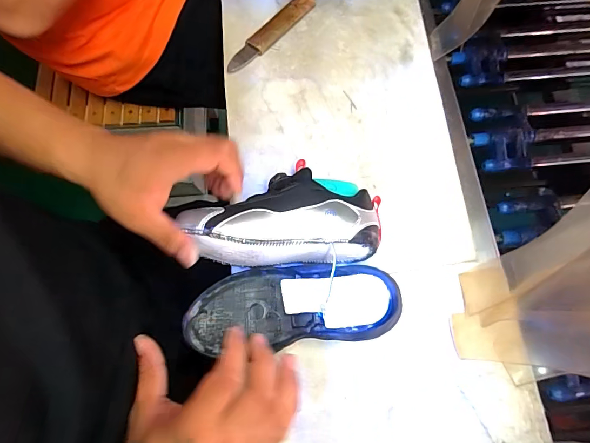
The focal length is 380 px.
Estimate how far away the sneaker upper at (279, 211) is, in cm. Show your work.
Edge pixels: (174, 218), (378, 209)
True size: about 20.6 cm
Apparent size = sqrt((378 - 174)^2 + (218 - 209)^2) = 204 px
Distance = focal length * true size / apparent size = 380 * 20.6 / 204 = 38.4 cm
